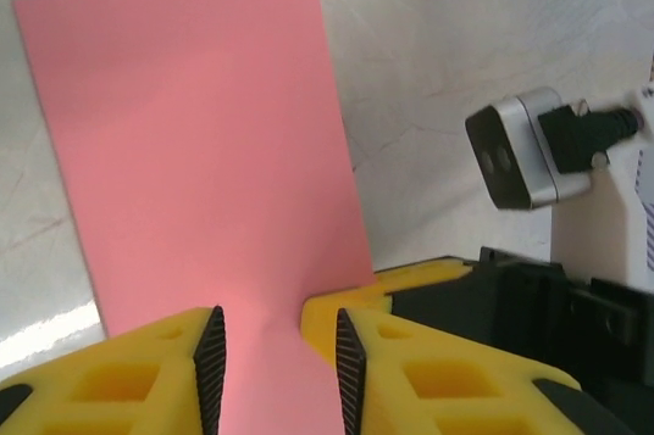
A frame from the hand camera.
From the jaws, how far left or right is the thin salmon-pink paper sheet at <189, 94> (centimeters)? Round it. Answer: 3 centimeters left or so.
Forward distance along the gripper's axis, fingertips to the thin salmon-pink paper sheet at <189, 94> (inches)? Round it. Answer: Approximately 3 inches.
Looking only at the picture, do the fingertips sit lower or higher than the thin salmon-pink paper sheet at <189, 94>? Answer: The fingertips are lower in the picture.
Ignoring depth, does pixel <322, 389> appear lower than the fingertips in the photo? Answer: Yes.
